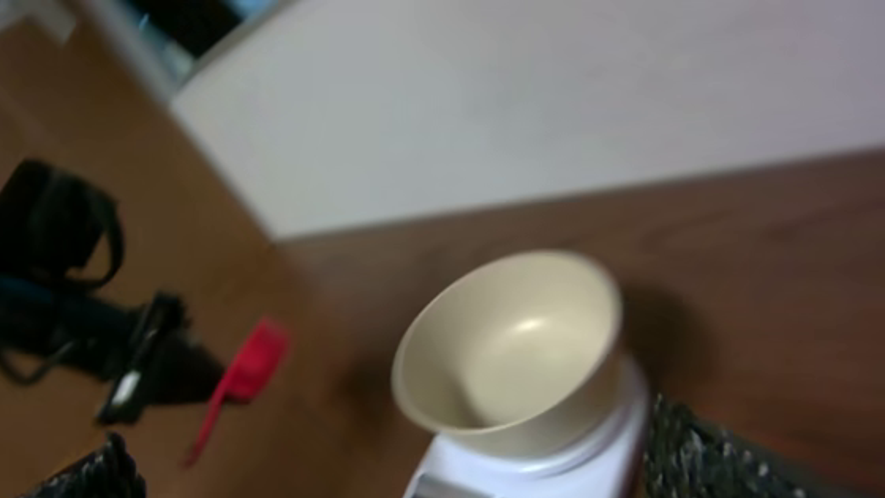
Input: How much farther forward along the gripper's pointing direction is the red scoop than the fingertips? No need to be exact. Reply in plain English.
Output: 11 inches.
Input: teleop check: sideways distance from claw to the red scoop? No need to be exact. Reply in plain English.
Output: Should be 4 inches left.
